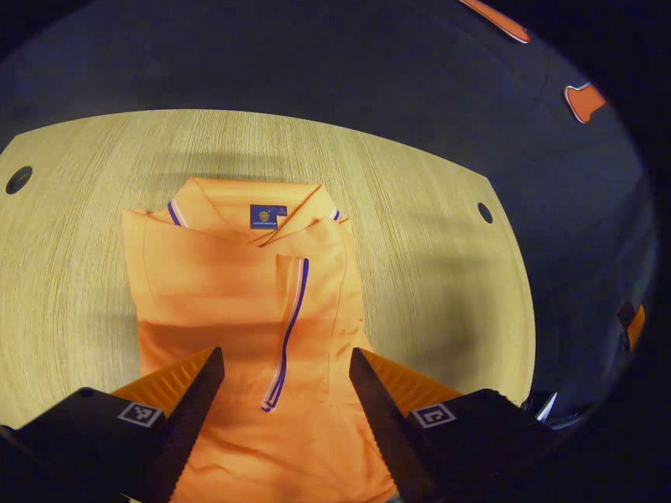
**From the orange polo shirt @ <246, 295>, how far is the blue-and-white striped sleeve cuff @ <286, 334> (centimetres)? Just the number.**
5.4

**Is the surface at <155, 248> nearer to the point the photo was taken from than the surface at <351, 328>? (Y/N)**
Y

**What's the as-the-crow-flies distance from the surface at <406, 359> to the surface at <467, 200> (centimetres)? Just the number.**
36.7

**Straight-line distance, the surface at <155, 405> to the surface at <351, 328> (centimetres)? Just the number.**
19.0

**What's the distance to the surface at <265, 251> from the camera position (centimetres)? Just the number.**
22.5

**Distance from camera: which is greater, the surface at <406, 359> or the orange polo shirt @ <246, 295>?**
surface at <406, 359>

